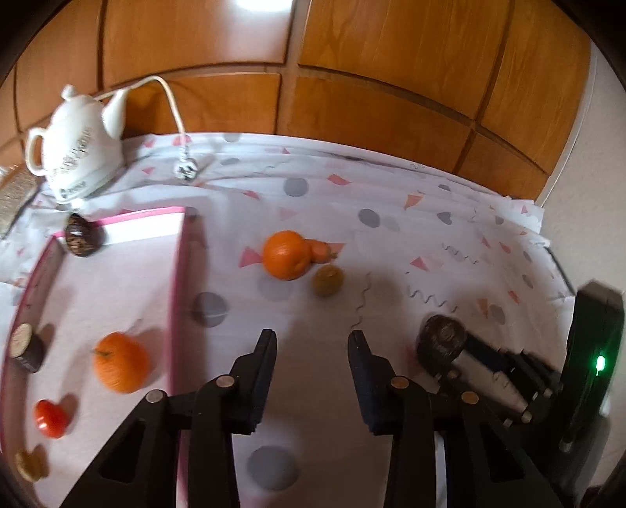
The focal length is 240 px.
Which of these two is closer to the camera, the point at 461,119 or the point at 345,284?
the point at 345,284

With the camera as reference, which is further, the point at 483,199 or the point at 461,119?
the point at 483,199

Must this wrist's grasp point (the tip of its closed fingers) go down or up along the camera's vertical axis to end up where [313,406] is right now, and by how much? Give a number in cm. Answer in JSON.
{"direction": "down", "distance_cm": 5.1}

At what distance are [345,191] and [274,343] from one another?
0.764 ft

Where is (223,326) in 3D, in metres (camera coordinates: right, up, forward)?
(-0.062, -0.039, 0.161)

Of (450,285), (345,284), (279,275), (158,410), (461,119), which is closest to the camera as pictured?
(158,410)

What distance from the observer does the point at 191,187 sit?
0.780 ft

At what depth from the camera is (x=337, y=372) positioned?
15.6cm

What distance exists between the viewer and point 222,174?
298mm

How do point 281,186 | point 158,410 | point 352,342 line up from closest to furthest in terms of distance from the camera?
point 158,410 → point 352,342 → point 281,186

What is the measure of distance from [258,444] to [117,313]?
0.144 metres

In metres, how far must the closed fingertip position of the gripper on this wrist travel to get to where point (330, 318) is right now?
0.057

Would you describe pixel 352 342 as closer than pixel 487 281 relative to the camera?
Yes

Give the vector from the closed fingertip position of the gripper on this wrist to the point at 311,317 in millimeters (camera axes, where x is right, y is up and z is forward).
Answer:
(1, 1, 53)

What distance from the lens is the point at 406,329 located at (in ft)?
0.631

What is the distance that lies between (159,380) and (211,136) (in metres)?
0.361

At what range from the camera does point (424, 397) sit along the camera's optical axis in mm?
66

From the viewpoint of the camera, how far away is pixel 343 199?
29.2 centimetres

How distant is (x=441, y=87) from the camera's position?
29.1 centimetres

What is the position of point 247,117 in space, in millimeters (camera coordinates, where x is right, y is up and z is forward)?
(-110, 269, 342)

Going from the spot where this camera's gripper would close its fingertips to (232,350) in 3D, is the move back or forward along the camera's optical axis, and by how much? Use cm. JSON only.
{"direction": "forward", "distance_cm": 2.1}

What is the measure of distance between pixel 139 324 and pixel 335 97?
0.418 m

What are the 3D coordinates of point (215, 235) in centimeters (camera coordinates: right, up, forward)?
(-9.1, 3.6, 21.6)

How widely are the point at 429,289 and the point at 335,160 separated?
261 mm

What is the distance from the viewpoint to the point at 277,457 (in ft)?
0.362

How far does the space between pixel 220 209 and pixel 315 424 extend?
216 mm

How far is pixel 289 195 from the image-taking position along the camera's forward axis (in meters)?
0.282
